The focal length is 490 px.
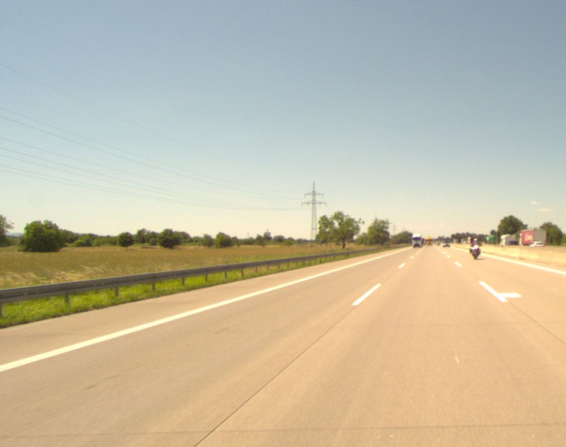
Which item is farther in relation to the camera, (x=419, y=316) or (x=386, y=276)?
(x=386, y=276)

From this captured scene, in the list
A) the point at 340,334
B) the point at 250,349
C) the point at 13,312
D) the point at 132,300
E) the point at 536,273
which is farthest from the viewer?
the point at 536,273

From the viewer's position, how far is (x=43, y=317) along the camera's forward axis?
13.6m

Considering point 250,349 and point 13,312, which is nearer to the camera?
point 250,349

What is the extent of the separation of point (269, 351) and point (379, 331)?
215cm

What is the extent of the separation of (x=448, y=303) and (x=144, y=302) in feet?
31.0

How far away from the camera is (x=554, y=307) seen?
33.4 feet

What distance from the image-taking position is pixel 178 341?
9.59 metres

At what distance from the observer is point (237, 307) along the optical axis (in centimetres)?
1412

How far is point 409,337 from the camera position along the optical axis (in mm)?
8071

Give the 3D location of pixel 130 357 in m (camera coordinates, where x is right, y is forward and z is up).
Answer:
(-2.20, 8.58, -2.11)

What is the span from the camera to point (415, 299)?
1339 cm

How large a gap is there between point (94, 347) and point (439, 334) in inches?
235

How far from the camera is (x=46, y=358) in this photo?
29.7 ft

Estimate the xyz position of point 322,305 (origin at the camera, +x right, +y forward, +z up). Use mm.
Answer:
(1140, 13413, -2216)

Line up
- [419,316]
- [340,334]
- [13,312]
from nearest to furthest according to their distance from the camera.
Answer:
[340,334], [419,316], [13,312]

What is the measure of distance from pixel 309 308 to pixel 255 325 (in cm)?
256

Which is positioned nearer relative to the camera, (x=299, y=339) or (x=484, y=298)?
(x=299, y=339)

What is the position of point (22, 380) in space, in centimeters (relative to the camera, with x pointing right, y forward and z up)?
(-319, 756, -208)

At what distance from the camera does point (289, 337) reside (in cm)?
913

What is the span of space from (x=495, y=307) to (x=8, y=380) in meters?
9.03

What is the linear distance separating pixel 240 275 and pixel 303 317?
16.9 m

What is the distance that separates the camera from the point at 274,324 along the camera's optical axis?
35.2 ft
